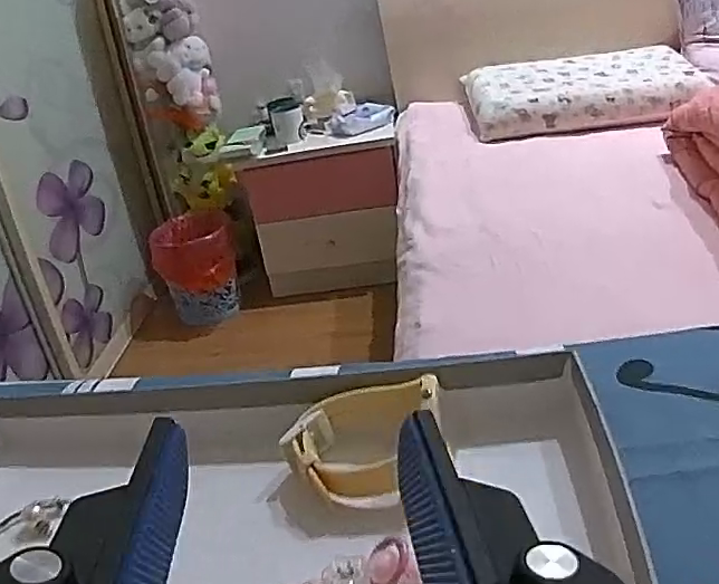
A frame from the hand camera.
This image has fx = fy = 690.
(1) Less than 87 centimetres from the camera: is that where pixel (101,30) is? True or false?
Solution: False
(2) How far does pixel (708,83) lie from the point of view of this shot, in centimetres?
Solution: ~157.2 centimetres
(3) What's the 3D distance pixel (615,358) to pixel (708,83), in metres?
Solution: ~1.546 metres
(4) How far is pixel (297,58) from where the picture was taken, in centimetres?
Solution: ~212.5 centimetres
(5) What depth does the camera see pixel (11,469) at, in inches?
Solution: ~13.7 inches
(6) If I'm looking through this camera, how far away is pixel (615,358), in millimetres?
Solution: ~360 millimetres
